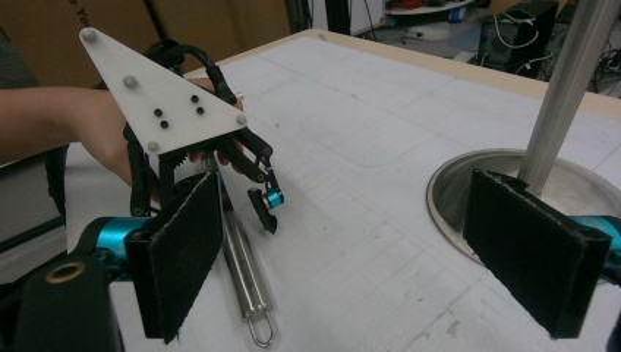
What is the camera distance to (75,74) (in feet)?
4.830

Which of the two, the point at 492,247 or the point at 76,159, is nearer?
the point at 492,247

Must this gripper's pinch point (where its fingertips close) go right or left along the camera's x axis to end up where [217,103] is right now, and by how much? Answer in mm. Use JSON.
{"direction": "left", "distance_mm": 69}

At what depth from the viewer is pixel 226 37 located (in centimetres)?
173.0

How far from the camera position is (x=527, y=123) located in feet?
1.101

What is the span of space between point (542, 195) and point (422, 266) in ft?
0.383

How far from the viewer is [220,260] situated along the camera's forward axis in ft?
0.852

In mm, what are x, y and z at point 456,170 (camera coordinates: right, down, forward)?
(136, -4, 295)

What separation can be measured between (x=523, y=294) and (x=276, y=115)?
1.304 feet

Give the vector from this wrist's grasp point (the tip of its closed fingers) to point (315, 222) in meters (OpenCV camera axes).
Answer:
(-0.004, 0.034, 0.165)

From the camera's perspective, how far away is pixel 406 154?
0.329 metres

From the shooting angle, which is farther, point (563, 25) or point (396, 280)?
point (563, 25)

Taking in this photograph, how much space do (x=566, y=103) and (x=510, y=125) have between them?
0.517ft

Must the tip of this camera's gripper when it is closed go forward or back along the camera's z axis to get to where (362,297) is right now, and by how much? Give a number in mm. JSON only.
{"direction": "forward", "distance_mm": 105}

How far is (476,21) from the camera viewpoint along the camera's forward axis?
2.644m

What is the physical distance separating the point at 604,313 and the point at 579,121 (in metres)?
0.223

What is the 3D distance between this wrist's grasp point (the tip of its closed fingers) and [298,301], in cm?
13.8

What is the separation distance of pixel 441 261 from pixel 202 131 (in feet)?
0.621

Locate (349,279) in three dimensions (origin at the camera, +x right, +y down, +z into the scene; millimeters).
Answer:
(28, 75, 229)

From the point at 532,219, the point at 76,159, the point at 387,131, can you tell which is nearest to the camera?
the point at 532,219

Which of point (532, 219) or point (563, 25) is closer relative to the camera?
point (532, 219)

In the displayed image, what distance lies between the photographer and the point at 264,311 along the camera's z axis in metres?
0.216

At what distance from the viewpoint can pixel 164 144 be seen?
0.663ft

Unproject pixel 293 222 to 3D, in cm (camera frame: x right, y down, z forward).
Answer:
(-1.4, 4.1, 28.1)

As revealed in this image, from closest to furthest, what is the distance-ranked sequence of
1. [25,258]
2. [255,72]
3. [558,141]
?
[558,141]
[255,72]
[25,258]

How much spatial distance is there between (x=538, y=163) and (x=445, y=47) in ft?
8.016

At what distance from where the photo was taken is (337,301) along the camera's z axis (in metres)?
0.217
